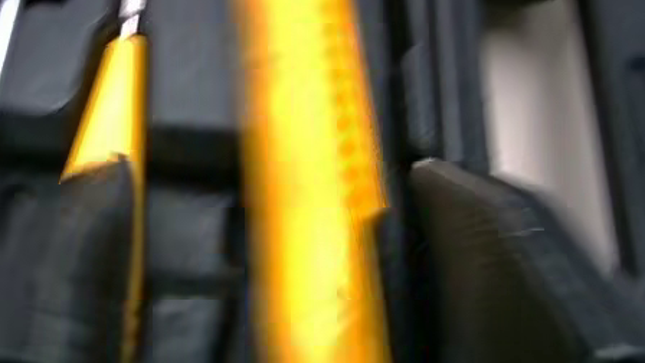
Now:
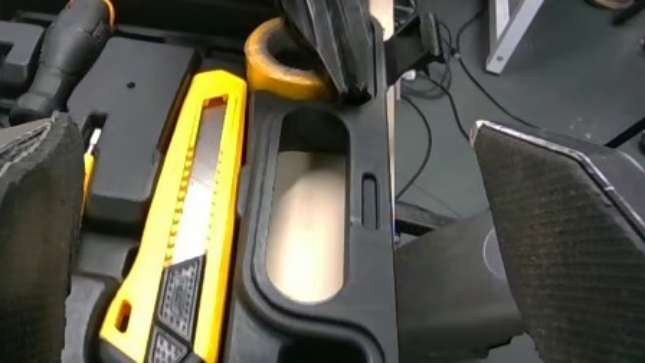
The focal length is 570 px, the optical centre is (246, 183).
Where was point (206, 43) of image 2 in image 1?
out of view
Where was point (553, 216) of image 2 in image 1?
on the gripper
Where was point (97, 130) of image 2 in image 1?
out of view
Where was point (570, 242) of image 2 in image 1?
on the gripper
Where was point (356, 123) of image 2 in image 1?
out of view
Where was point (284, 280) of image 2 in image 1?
hidden
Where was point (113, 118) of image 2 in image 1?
out of view
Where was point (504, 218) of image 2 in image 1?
on the gripper
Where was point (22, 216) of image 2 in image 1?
on the gripper
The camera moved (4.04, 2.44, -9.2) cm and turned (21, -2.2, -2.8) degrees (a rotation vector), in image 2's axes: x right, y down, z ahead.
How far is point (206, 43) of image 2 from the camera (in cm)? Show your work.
In image 1: out of view, so can't triangulate
Estimated depth ~ 27.6 cm
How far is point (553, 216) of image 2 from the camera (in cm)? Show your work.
In image 1: it moves with the camera, so can't triangulate
Estimated depth ~ 7.8 cm
